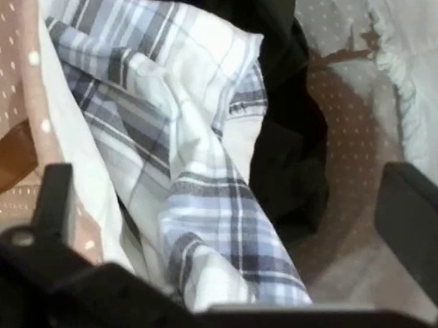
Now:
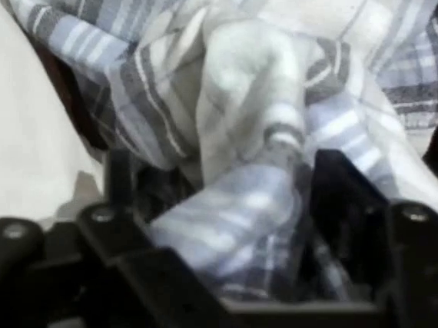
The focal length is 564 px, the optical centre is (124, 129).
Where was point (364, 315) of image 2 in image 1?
on the gripper
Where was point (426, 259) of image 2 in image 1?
on the gripper
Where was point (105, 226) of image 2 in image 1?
on the gripper
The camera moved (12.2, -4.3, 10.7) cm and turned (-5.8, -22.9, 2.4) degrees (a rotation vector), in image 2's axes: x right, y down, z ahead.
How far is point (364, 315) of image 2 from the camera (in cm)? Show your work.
Match in image 1: it moves with the camera, so can't triangulate
Estimated depth ~ 9.6 cm
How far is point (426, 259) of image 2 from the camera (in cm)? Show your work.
Match in image 1: it moves with the camera, so can't triangulate
Estimated depth ~ 10.1 cm
